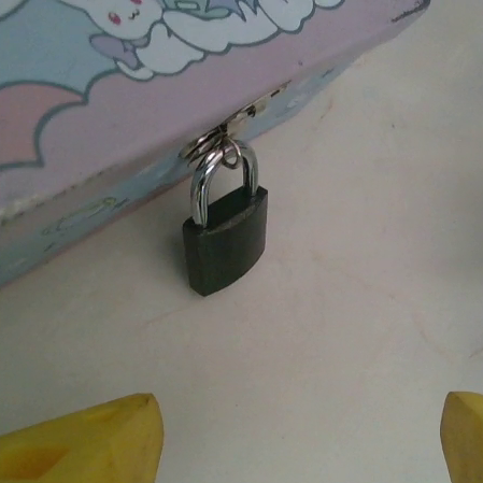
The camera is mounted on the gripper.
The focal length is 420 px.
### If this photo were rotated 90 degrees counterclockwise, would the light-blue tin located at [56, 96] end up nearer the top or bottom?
Bottom

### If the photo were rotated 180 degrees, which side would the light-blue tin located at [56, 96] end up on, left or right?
Right

